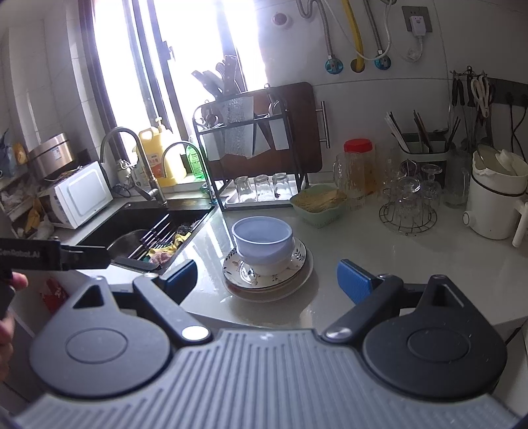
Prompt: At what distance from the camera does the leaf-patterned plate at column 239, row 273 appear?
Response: ~51.3 cm

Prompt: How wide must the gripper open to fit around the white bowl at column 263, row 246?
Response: ~10.5 cm

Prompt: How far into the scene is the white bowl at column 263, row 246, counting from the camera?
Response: ~42.6 cm

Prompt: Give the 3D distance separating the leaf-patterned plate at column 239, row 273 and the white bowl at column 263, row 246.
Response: ~12.6 cm

